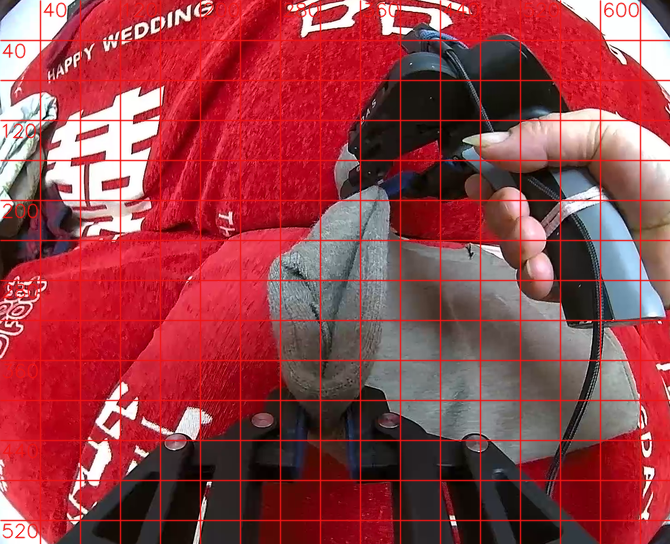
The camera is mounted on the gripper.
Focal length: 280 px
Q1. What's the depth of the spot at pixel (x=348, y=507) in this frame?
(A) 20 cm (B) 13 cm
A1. (B)

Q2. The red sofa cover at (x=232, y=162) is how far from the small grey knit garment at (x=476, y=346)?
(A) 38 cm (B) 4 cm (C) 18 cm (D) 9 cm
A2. (A)

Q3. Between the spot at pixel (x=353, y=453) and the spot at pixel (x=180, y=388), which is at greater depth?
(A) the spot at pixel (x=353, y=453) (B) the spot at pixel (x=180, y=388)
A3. (B)

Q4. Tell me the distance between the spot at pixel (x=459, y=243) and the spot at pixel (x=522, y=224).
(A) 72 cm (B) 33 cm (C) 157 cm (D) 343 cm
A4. (B)

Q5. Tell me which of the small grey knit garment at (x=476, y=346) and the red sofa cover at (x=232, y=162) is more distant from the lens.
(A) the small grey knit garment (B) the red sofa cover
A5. (B)

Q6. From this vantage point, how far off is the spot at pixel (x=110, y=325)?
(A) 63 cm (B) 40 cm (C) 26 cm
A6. (C)

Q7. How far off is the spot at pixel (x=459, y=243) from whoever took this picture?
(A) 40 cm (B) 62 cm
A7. (A)

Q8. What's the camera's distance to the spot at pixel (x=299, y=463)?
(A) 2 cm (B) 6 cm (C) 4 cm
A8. (B)

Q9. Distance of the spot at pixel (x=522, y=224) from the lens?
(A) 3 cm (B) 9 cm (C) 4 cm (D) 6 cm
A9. (B)

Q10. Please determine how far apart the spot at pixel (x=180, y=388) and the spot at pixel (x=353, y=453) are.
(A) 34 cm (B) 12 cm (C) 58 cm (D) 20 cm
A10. (D)

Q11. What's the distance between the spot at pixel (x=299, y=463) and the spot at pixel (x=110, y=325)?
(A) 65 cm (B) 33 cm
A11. (B)

